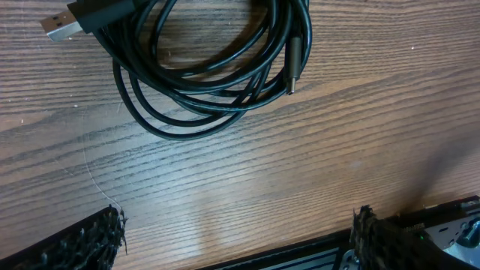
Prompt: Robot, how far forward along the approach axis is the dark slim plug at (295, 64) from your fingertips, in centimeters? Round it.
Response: Something like 6 centimeters.

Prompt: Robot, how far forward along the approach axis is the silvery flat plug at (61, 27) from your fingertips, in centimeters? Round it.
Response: Something like 4 centimeters.

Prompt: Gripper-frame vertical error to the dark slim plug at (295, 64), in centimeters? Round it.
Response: In the gripper frame, the vertical correction needed to align with the dark slim plug at (295, 64) is 5 centimeters up.

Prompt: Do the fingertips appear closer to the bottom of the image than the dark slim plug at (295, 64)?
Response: Yes.

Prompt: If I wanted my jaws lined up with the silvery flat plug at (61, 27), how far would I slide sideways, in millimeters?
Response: 73 millimeters to the left to line up with the silvery flat plug at (61, 27).

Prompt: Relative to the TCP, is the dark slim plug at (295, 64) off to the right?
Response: yes

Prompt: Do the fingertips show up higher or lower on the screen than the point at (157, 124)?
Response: In the image, the fingertips appear lower than the point at (157, 124).

